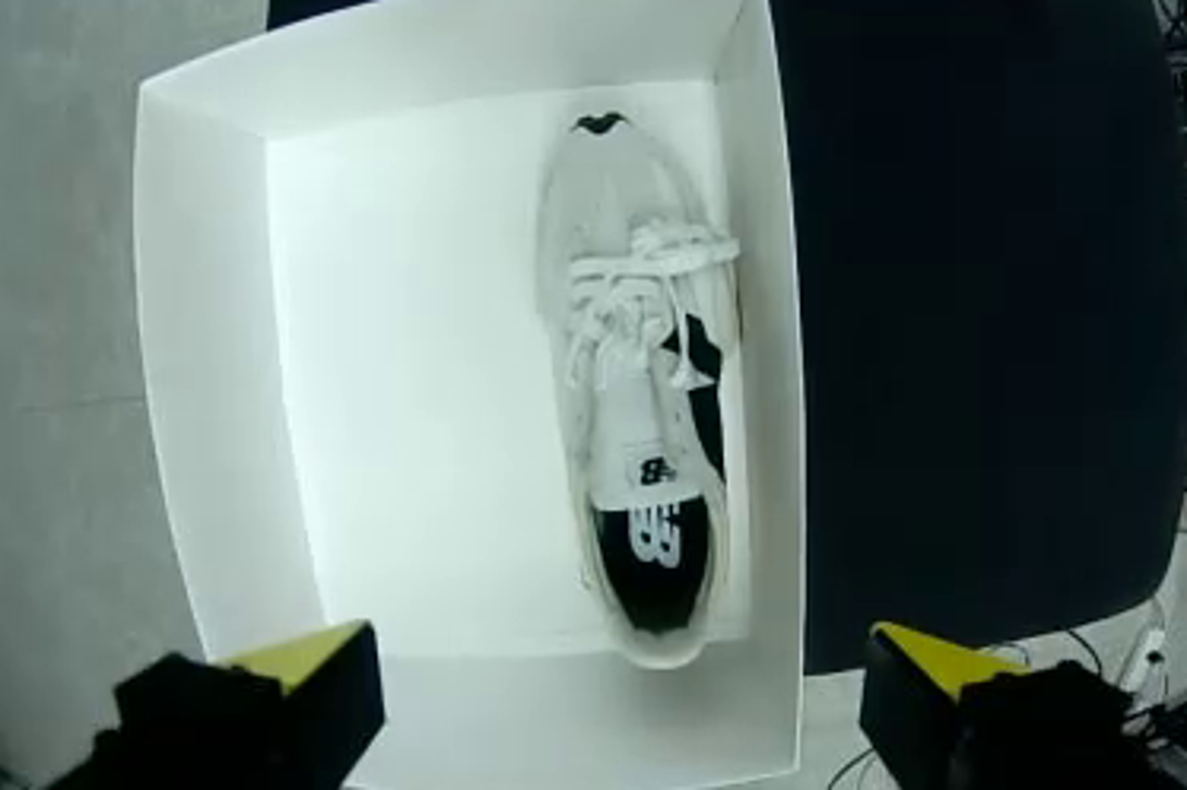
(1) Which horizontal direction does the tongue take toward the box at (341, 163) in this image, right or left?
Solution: Left
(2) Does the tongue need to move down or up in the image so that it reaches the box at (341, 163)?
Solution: Up
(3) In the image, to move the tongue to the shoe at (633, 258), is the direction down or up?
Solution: Up
